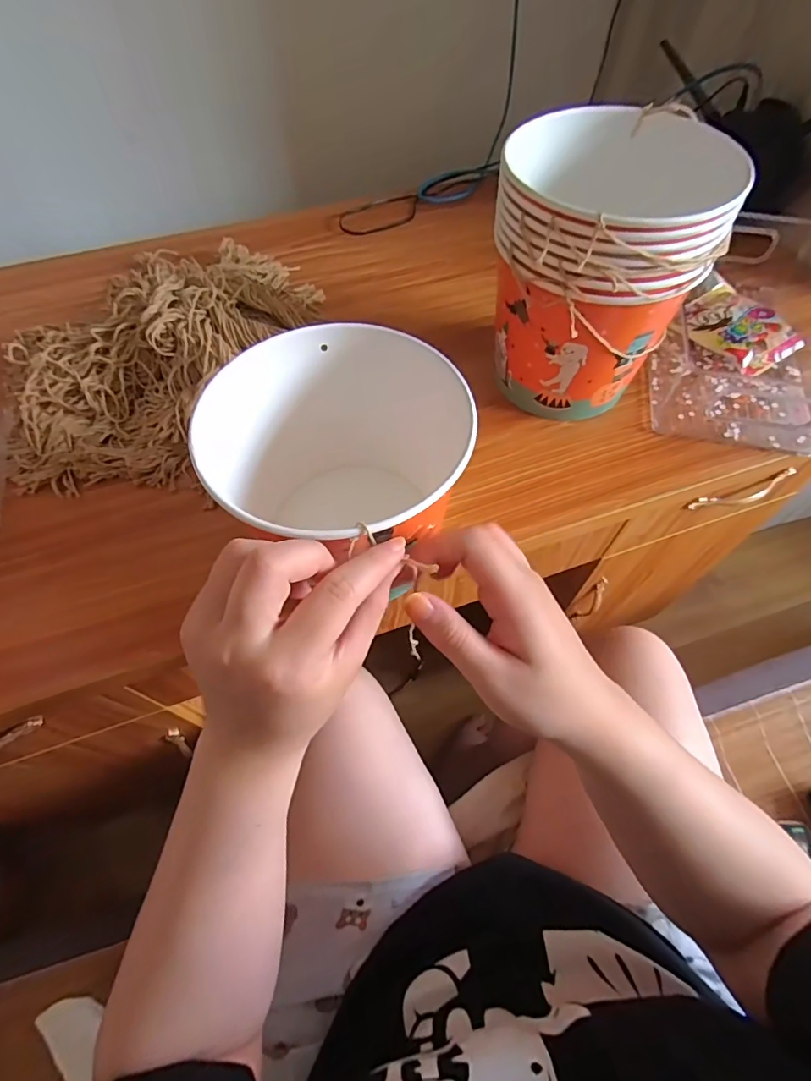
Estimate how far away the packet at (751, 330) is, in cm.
51.3
